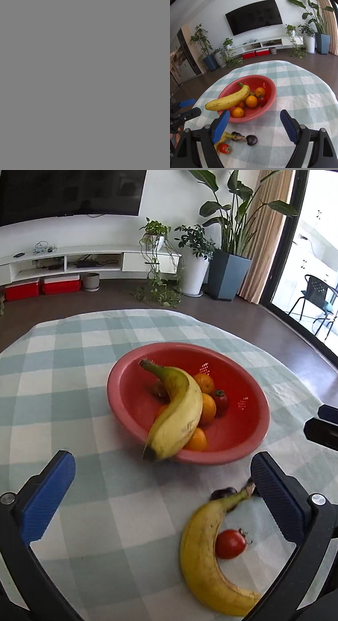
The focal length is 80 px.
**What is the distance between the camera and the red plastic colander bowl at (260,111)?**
6.6 inches

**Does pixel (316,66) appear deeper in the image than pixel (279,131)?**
yes

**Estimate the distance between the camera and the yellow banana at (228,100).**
8.1 inches

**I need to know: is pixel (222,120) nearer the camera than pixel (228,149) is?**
yes

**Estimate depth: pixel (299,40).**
53.9 inches

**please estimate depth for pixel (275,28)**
63.5 inches

